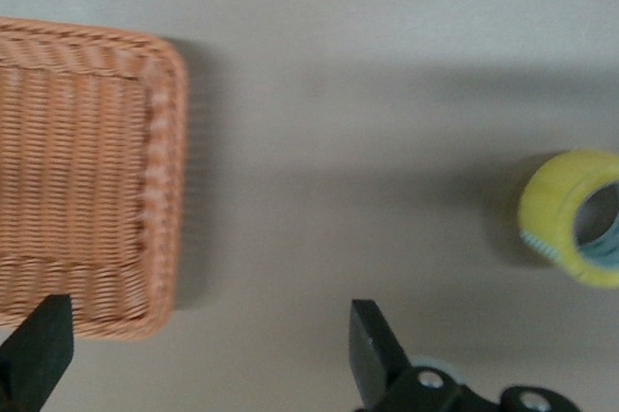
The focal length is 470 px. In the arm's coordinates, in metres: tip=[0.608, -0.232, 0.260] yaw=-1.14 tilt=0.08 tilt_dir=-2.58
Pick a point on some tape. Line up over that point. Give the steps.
Tape: at (563, 198)
Spot straight below the gripper: (226, 168)
Offset right in the image ~ 0.271 m
Offset up in the image ~ -0.022 m
Image right, in the arm's axes = (cos(yaw), sin(yaw)) = (cos(-1.14), sin(-1.14)) = (0.418, -0.909)
Image up, in the arm's axes = (-sin(yaw), cos(yaw)) = (0.909, 0.418)
Move = offset right * image right + offset up * image up = 0.271 * (0.418, -0.909) + (-0.022) * (0.909, 0.418) = (0.093, -0.256) m
Target = tip + move = (0.608, -0.232) + (0.093, -0.256) = (0.701, -0.488) m
Distance to move = sqrt(0.093**2 + (-0.256)**2) = 0.272 m
Already lined up (within 0.02 m)? 0.272 >= 0.02, so no
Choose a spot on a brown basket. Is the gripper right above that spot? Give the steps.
Brown basket: at (16, 145)
Spot straight below the gripper: (226, 168)
Offset right in the image ~ -0.183 m
Offset up in the image ~ 0.025 m
Image right, in the arm's axes = (cos(yaw), sin(yaw)) = (cos(-1.14), sin(-1.14)) = (0.418, -0.909)
Image up, in the arm's axes = (-sin(yaw), cos(yaw)) = (0.909, 0.418)
Move = offset right * image right + offset up * image up = -0.183 * (0.418, -0.909) + 0.025 * (0.909, 0.418) = (-0.054, 0.177) m
Target = tip + move = (0.608, -0.232) + (-0.054, 0.177) = (0.554, -0.055) m
Distance to move = sqrt((-0.054)**2 + 0.177**2) = 0.185 m
Lined up (within 0.02 m)? 0.185 >= 0.02, so no
